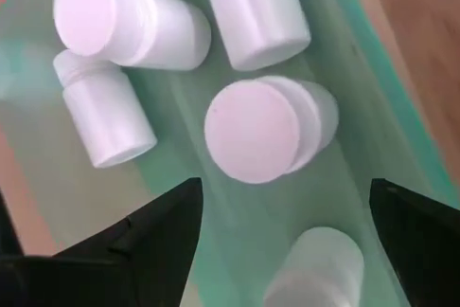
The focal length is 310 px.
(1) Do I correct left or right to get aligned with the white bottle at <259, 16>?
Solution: I'd say left.
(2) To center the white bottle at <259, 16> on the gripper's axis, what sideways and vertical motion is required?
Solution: Go 1.2 cm to the left and 5.8 cm up.
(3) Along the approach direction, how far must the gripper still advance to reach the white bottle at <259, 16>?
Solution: 4.3 cm more.
